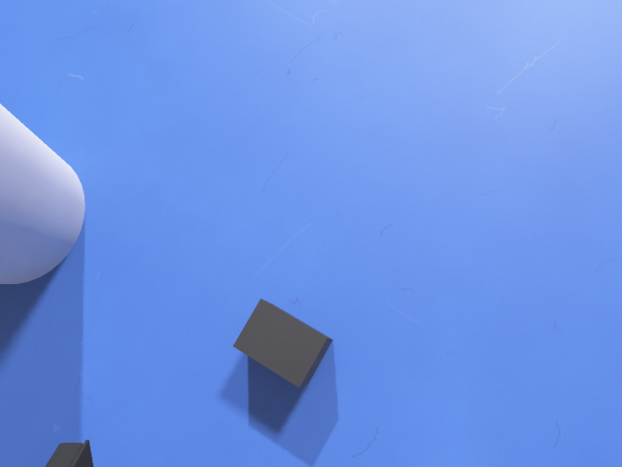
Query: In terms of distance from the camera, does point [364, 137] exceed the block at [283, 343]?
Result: yes
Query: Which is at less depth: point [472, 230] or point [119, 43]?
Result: point [472, 230]
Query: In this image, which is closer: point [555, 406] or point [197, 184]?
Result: point [555, 406]
